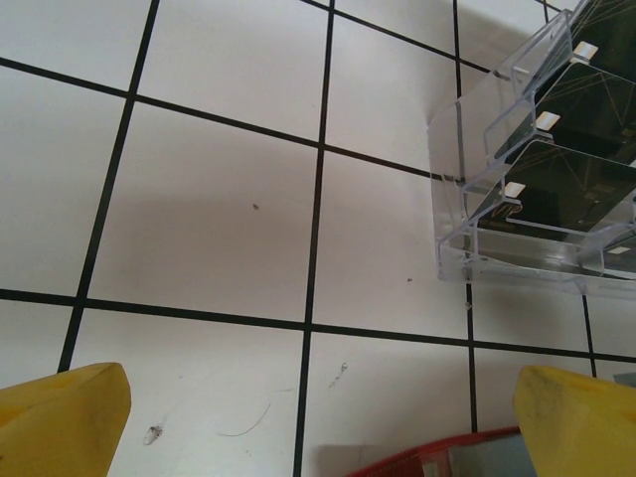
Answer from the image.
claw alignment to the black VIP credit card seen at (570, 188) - right: 5.2 inches; up: 0.2 inches
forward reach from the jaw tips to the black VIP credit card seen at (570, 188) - 5.0 inches
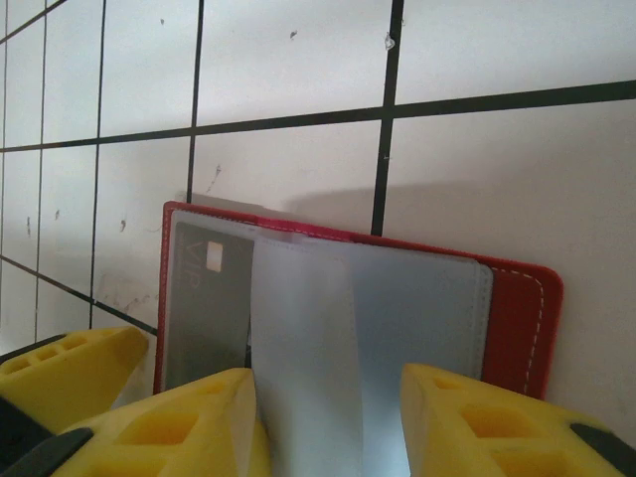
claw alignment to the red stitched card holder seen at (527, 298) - right: 1.9 inches; up: 0.7 inches
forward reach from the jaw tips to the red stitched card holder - 0.4 inches
